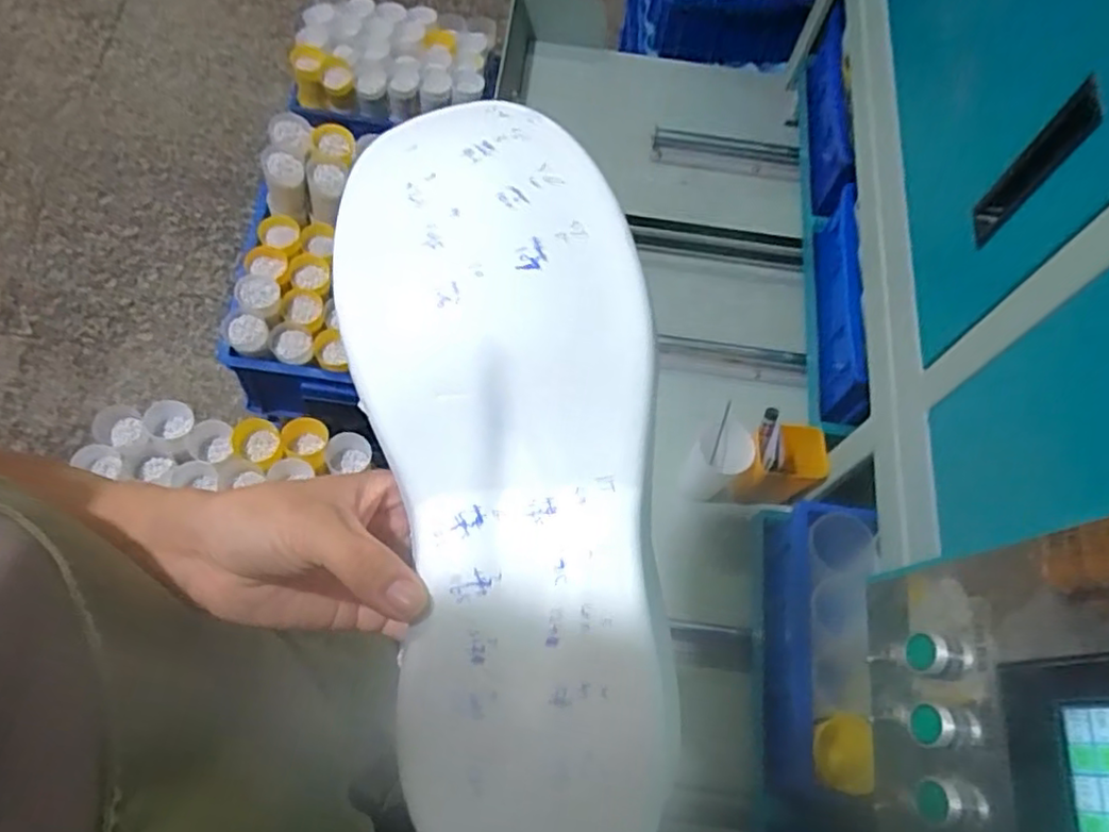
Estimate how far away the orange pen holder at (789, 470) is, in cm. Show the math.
Opposite edges: (733, 479), (826, 479)
Real span ≈ 10.8 cm
Span in the image = 826 - 733 = 93 px
Focal length ≈ 680 px
Depth = focal length · real span / span in the image = 680 · 10.8 / 93 = 79.0 cm
